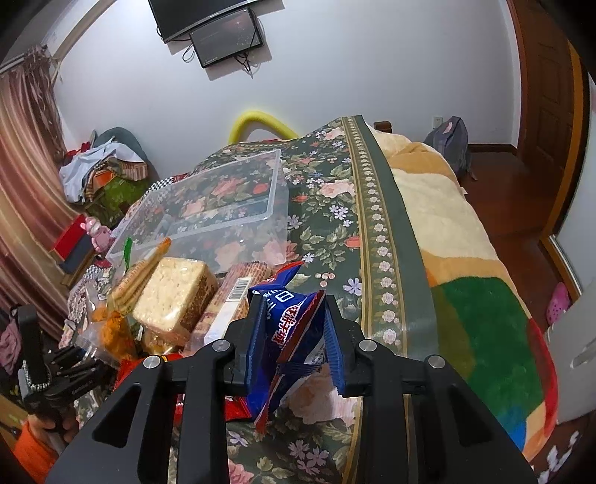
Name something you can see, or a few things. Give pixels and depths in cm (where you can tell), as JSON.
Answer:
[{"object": "blue biscuit packet", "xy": [287, 335], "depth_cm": 10.8}, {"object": "clear plastic storage box", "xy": [224, 201]}, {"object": "pink toy", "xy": [98, 233], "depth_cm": 85.2}, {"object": "floral bedspread", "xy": [327, 223], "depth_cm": 28.2}, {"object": "colourful blanket", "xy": [465, 290], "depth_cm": 16.6}]

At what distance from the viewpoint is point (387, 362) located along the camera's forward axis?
67 millimetres

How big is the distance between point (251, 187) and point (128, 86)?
1.69 meters

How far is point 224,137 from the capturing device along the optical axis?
1.41 metres

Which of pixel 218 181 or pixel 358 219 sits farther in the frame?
pixel 218 181

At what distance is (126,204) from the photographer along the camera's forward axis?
110.0cm

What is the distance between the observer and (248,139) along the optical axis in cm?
142.3

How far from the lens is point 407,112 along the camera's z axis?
1.21 m

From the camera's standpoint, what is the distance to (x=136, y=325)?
0.20 meters

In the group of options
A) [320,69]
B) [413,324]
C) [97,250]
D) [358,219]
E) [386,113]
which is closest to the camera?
[413,324]

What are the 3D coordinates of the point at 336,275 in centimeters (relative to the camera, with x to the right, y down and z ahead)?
(4.4, 2.8, 22.3)

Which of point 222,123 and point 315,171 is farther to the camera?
point 222,123

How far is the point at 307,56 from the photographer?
3.321 feet

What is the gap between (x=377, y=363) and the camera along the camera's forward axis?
67 millimetres

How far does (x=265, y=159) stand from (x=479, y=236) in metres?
0.32

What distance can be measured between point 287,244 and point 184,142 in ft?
5.17

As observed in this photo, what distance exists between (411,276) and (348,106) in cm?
141.5

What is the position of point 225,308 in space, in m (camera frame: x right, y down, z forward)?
(-0.050, 0.047, 0.167)
